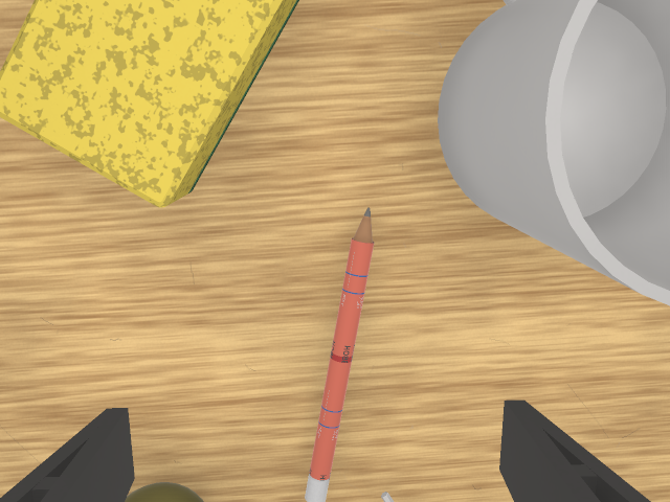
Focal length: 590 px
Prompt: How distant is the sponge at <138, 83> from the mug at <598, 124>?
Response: Approximately 16.2 centimetres.

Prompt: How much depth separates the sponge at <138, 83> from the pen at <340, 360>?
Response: Approximately 5.4 centimetres.

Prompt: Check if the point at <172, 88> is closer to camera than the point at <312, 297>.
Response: Yes.

